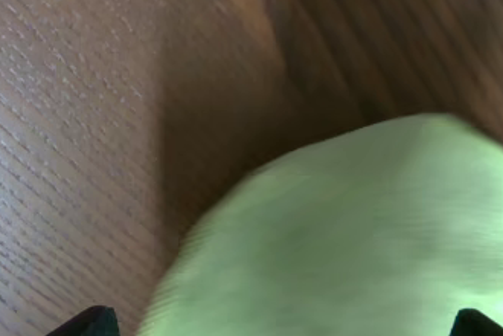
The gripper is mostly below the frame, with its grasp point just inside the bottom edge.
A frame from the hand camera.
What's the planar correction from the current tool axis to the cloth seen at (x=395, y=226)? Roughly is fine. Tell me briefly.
You'd move 5 centimeters to the right and 5 centimeters down.
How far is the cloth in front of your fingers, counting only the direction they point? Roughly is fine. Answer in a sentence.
The fingertips would draw level with the cloth after a forward move of 10 centimeters.
